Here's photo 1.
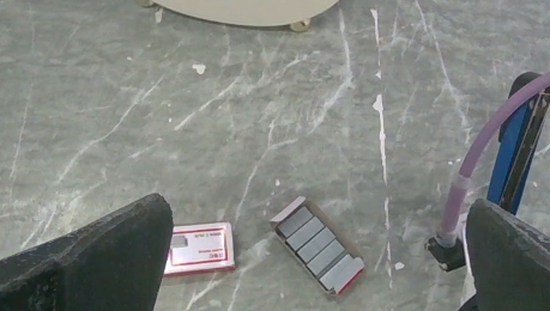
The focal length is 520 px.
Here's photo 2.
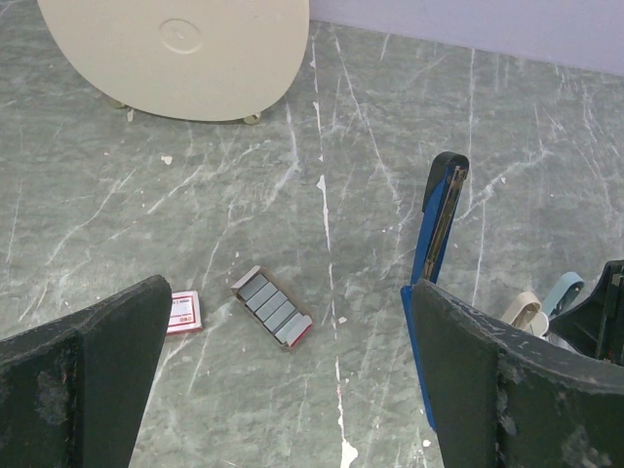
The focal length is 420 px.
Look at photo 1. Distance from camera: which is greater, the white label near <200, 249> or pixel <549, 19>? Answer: pixel <549, 19>
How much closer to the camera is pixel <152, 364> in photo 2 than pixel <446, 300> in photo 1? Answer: 30.5 cm
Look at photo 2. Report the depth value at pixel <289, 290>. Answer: 43.5 cm
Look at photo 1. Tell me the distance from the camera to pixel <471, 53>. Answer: 56.3 cm
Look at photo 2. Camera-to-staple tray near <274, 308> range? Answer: 41.9 cm
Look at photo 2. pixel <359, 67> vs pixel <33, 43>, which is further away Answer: pixel <359, 67>
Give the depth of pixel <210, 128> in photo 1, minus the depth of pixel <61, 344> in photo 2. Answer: 39.3 cm
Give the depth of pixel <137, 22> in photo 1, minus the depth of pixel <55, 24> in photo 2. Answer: 15.9 cm
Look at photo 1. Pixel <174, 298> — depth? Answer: 41.0 cm
